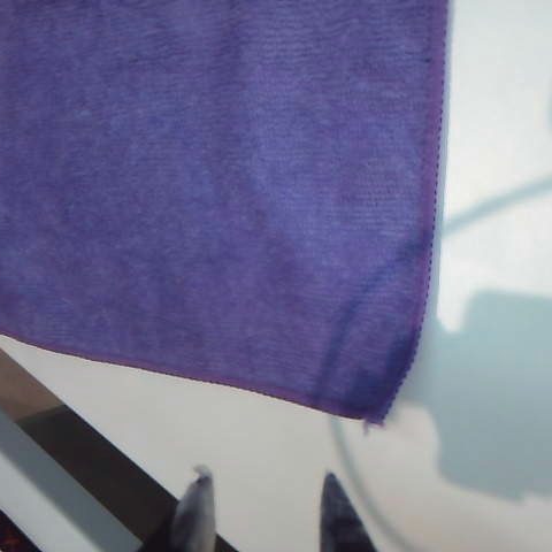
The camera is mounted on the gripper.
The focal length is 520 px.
Question: gripper axis vs the cloth at (x=176, y=185): inside 3 centimetres?
Answer: Nope

Question: Distance from the jaw tips to the cloth at (x=176, y=185) along the approach axis, in cm?
Answer: Around 12 centimetres

